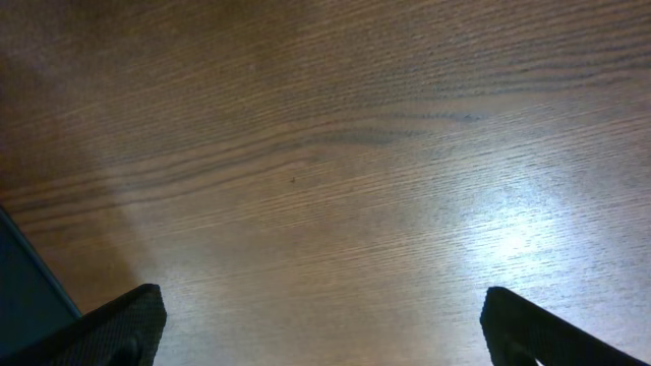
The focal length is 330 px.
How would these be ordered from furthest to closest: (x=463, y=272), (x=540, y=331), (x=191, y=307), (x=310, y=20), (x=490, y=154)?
(x=191, y=307), (x=463, y=272), (x=490, y=154), (x=310, y=20), (x=540, y=331)

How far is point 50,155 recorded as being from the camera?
217 mm

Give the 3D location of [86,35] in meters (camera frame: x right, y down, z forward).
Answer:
(-0.133, -0.083, 0.185)

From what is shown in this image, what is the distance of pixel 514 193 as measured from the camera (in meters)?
0.20

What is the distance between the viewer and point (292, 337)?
10.49 inches

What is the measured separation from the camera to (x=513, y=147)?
192 millimetres

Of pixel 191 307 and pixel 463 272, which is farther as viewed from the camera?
pixel 191 307

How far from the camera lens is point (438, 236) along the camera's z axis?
0.22m

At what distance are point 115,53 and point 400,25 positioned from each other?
0.16 meters

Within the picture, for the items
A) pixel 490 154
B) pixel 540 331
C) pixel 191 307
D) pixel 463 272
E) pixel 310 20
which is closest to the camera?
pixel 540 331

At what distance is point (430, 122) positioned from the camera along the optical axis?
190mm

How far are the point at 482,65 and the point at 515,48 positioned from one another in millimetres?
17

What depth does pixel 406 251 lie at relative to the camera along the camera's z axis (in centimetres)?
22.6

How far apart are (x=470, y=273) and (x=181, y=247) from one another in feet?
0.68

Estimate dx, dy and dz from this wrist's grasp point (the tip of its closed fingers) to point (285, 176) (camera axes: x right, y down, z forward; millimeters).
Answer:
(-23, -38, 116)

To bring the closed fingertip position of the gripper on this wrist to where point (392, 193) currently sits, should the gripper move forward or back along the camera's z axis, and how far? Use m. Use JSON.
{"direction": "forward", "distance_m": 0.115}

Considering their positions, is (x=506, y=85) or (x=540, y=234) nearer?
(x=506, y=85)

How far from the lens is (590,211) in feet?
0.67

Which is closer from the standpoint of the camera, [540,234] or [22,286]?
[540,234]

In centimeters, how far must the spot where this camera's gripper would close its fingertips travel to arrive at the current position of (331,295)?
15.9

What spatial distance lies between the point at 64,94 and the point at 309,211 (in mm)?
167

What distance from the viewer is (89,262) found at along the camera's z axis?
251 millimetres

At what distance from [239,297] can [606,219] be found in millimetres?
256

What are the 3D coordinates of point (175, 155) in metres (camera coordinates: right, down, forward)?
(-0.094, -0.017, 0.210)

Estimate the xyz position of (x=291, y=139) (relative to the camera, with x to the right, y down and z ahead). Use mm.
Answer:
(-19, -25, 200)

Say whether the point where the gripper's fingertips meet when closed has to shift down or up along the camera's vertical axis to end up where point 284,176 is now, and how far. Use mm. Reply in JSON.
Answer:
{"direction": "up", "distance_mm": 38}

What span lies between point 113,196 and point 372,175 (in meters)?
0.18
